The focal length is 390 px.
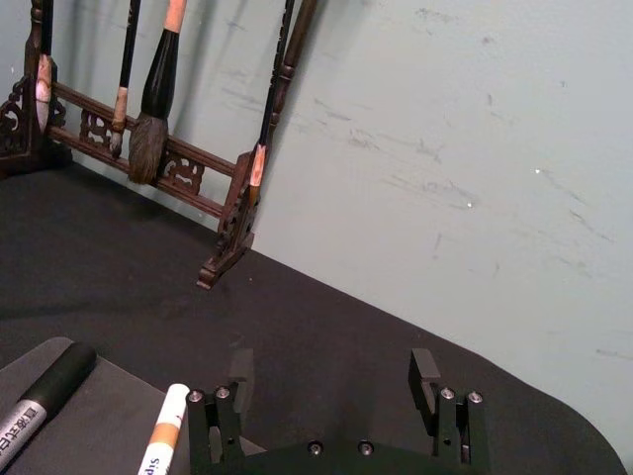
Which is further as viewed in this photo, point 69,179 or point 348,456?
point 69,179

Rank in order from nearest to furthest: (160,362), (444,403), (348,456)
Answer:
(348,456) < (444,403) < (160,362)

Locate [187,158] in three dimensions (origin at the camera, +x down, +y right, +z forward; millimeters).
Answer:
(-76, -122, 375)

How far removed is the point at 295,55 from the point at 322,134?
0.279ft

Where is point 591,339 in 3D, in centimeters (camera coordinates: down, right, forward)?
(9.9, 26.8, 37.2)

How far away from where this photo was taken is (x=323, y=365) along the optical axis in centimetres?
32.9

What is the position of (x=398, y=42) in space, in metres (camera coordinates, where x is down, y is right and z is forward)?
(-0.170, 0.073, 0.335)

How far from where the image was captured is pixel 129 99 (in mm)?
432

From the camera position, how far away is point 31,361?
244 mm

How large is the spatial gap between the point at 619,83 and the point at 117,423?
0.429 m

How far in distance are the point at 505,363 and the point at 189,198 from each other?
0.368 m

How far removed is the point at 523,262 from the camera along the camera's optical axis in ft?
1.206

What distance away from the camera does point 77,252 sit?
0.345 metres

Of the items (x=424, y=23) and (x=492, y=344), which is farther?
(x=492, y=344)

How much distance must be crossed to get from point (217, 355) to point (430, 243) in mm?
227

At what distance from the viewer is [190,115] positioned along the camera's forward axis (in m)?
0.417

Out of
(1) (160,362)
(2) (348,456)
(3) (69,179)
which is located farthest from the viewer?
(3) (69,179)

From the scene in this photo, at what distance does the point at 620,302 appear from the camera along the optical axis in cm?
35.4

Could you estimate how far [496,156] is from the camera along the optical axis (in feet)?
1.127

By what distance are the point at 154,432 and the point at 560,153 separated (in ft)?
1.210

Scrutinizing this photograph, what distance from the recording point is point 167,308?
0.326 metres

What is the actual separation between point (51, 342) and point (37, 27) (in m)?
0.289

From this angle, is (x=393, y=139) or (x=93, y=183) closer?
(x=393, y=139)
